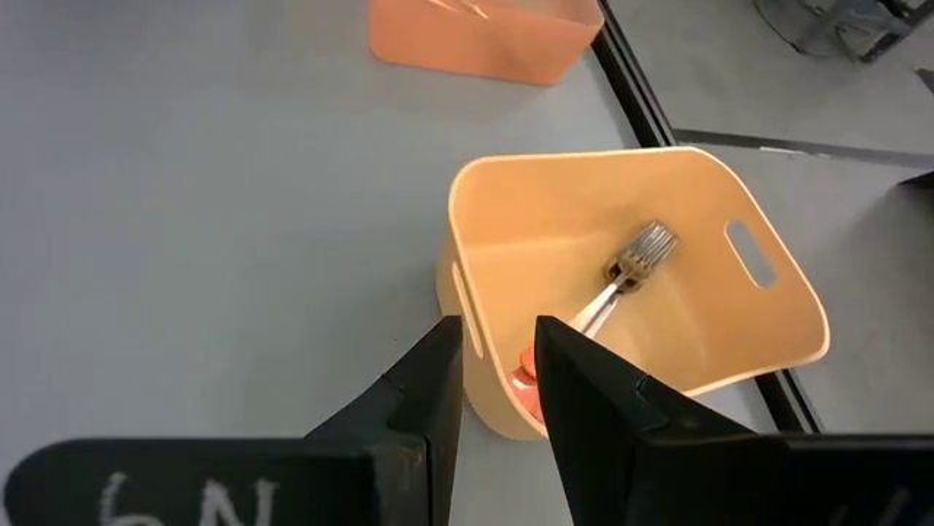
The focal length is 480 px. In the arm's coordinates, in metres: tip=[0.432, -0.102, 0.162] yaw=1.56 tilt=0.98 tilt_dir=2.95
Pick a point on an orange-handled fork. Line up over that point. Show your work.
Orange-handled fork: pixel (620, 285)
Going straight down, the gripper lands at: (401, 470)
Offset right in the picture ≈ 0.136 m
Offset up in the picture ≈ 0.118 m
Picture right, in the arm's axes = (cos(yaw), sin(yaw)) = (cos(1.56), sin(1.56)) = (0.011, 1.000)
Picture up, in the arm's axes = (-sin(yaw), cos(yaw)) = (-1.000, 0.011)
Move = offset right × picture right + offset up × picture up = 0.136 × (0.011, 1.000) + 0.118 × (-1.000, 0.011) = (-0.117, 0.137) m
Target = tip + move = (0.432, -0.102) + (-0.117, 0.137) = (0.315, 0.035) m
Distance to move = √((-0.117)² + 0.137²) = 0.180 m
Lined up before the move (within 0.02 m)? 0.180 ≥ 0.02, so no
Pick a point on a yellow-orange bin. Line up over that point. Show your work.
Yellow-orange bin: pixel (759, 316)
Going straight down, the gripper lands at: (401, 470)
Offset right in the picture ≈ 0.204 m
Offset up in the picture ≈ 0.087 m
Picture right, in the arm's axes = (cos(yaw), sin(yaw)) = (cos(1.56), sin(1.56)) = (0.011, 1.000)
Picture up, in the arm's axes = (-sin(yaw), cos(yaw)) = (-1.000, 0.011)
Move = offset right × picture right + offset up × picture up = 0.204 × (0.011, 1.000) + 0.087 × (-1.000, 0.011) = (-0.085, 0.205) m
Target = tip + move = (0.432, -0.102) + (-0.085, 0.205) = (0.347, 0.103) m
Distance to move = √((-0.085)² + 0.205²) = 0.222 m
Lined up before the move (within 0.02 m)? 0.222 ≥ 0.02, so no
